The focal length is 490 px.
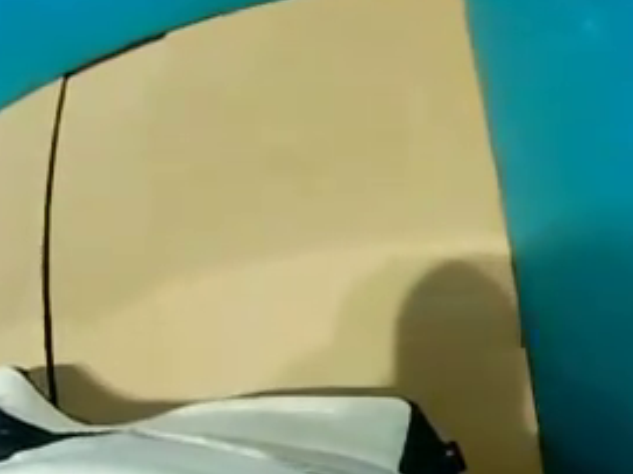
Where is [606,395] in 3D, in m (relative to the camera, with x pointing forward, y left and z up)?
(0.098, -0.069, -0.037)

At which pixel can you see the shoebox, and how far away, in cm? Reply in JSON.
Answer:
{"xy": [283, 185], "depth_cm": 20.0}

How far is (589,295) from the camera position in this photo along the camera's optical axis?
4.17 inches

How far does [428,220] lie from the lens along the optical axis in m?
0.19

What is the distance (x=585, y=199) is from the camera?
0.345ft

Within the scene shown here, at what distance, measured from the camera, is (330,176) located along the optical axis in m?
0.20

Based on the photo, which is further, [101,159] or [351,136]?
[101,159]

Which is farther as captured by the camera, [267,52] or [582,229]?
[267,52]

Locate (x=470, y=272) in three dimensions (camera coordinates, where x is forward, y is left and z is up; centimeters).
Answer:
(17.8, -5.7, -1.3)

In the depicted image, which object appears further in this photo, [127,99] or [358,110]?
[127,99]

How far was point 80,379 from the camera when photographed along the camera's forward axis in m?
0.20

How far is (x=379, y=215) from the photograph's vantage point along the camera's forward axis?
19.0 cm

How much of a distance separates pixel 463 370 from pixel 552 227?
67 mm

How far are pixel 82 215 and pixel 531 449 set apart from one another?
0.22 metres

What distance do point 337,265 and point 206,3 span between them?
149 millimetres

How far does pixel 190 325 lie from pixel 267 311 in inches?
1.32

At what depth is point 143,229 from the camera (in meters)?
0.21

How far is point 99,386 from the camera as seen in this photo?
0.20 meters
